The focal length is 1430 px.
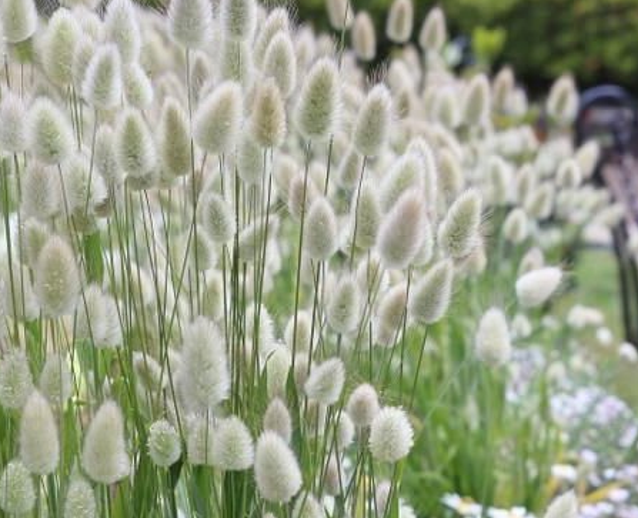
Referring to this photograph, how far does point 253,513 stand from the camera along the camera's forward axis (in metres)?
1.53

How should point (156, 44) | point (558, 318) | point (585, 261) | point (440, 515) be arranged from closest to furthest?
point (156, 44) → point (440, 515) → point (558, 318) → point (585, 261)

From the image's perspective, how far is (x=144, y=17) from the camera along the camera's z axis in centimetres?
264

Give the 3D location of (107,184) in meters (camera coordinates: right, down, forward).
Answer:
(-0.22, -0.08, 1.51)

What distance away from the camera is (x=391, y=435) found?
1.46 meters

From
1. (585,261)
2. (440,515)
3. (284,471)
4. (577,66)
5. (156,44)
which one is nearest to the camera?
(284,471)

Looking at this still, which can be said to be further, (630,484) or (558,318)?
(558,318)

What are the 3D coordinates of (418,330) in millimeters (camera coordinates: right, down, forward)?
(198, 141, 2841)

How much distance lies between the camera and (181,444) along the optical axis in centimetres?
156

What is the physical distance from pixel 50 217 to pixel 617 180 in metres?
6.19

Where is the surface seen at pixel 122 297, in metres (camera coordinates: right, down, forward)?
(-0.23, 0.05, 1.67)

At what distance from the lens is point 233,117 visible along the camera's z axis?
4.56ft

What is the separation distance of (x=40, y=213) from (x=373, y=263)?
0.43 meters

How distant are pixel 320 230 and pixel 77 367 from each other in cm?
58

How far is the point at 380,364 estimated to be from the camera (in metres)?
1.72

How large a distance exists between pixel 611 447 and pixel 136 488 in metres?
1.90

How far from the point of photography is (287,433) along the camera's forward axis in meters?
1.43

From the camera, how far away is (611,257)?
19.7 feet

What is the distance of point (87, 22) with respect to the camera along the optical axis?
1.59 meters

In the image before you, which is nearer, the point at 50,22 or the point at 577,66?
the point at 50,22

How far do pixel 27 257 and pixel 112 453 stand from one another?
352mm

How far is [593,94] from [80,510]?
10.1ft
